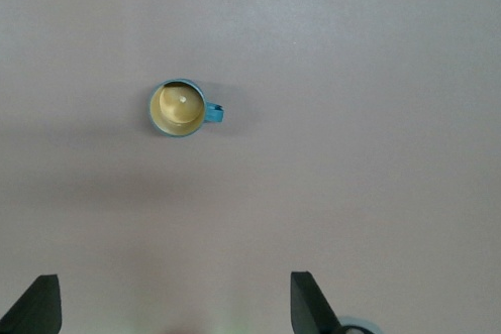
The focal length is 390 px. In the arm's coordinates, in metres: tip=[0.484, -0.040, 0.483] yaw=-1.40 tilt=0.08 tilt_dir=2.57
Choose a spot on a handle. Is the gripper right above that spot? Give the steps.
Handle: pixel (213, 110)
Going straight down, the gripper lands at: (208, 121)
Error right in the image ≈ 0.009 m
Error up in the image ≈ 0.025 m
Image right, in the arm's axes = (cos(yaw), sin(yaw)) = (cos(-1.40), sin(-1.40)) = (0.170, -0.985)
Image up, in the arm's axes = (-sin(yaw), cos(yaw)) = (0.985, 0.170)
Move = error right × image right + error up × image up = 0.009 × (0.170, -0.985) + 0.025 × (0.985, 0.170) = (0.026, -0.005) m
Target = tip + move = (0.484, -0.040) + (0.026, -0.005) = (0.510, -0.045) m
Length of the move = √(0.026² + (-0.005)²) = 0.026 m
Lined up (within 0.02 m)? 0.026 ≥ 0.02, so no
